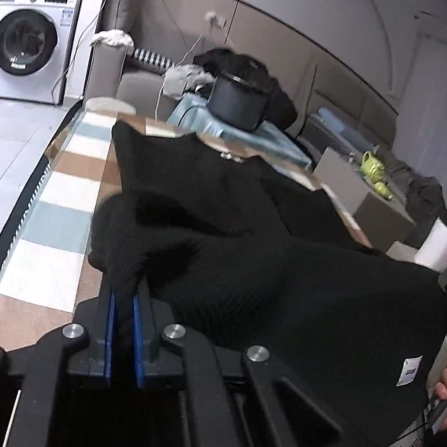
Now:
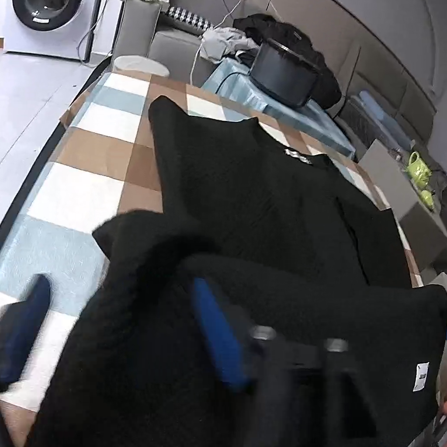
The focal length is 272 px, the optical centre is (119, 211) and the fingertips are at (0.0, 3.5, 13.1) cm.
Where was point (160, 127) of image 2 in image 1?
[119, 143]
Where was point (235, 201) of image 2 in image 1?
[175, 187]
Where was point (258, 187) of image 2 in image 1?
[194, 179]
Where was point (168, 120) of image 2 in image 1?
[125, 138]
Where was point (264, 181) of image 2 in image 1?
[199, 175]
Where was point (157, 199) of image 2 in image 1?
[119, 189]
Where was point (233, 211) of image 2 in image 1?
[173, 192]
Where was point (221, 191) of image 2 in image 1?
[165, 182]
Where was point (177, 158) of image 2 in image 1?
[134, 164]
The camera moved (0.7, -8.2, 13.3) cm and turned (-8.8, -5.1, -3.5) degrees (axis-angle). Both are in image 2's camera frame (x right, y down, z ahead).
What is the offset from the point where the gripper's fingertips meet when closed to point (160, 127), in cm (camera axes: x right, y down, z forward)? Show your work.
In image 1: (119, 143)
Lens distortion: too large to triangulate
Depth by eye ≈ 32.8 cm
Right of the camera ≈ 5.2 cm
Down from the camera ≈ -10.5 cm
From the fingertips = (right, down, depth) - fingertips = (5.2, -10.5, 32.8) - (0.0, 3.5, 13.1) = (5.2, -14.0, 19.7) cm
Between the fingers? no
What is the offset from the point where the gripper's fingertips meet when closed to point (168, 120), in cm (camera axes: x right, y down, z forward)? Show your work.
In image 1: (125, 138)
Lens distortion: too large to triangulate
Depth by eye ≈ 33.1 cm
Right of the camera ≈ 6.3 cm
Down from the camera ≈ -11.6 cm
From the fingertips = (right, down, depth) - fingertips = (6.3, -11.6, 33.1) - (0.0, 3.5, 13.1) = (6.3, -15.1, 20.0) cm
Between the fingers? no
